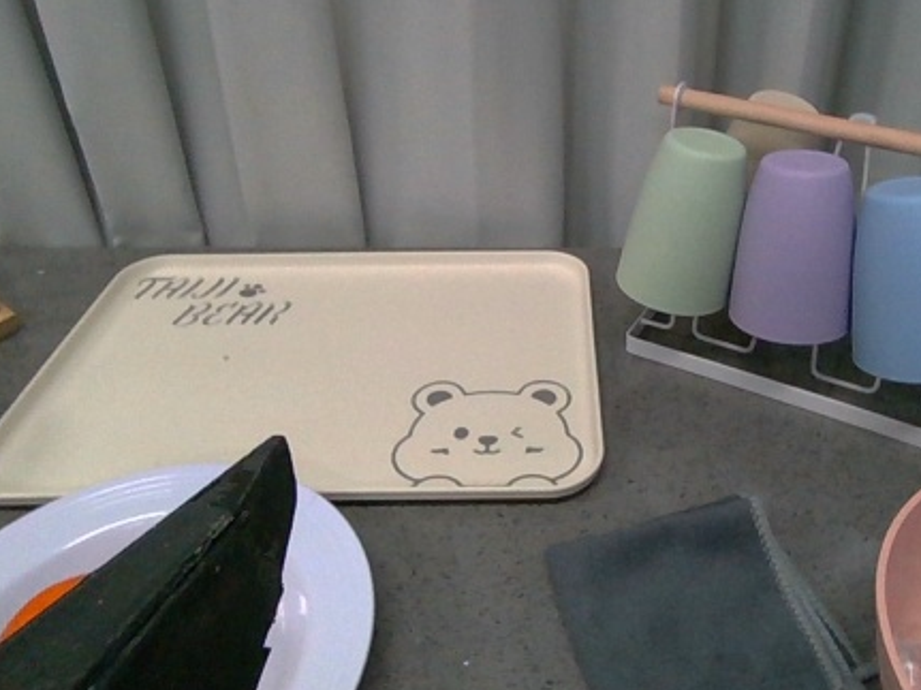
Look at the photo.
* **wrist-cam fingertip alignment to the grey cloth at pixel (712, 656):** right 6.4 centimeters, then down 28.9 centimeters
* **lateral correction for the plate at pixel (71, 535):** left
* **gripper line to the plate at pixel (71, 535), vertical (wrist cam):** down 26.7 centimeters
